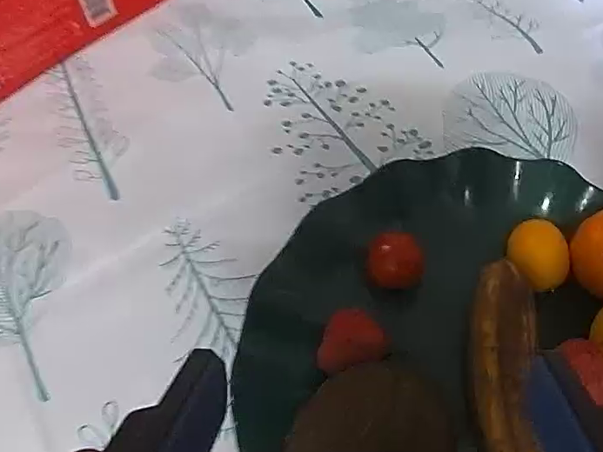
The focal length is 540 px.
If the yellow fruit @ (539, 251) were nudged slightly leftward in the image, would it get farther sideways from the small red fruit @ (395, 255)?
No.
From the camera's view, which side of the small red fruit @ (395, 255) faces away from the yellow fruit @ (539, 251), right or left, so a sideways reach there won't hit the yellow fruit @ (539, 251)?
Left.
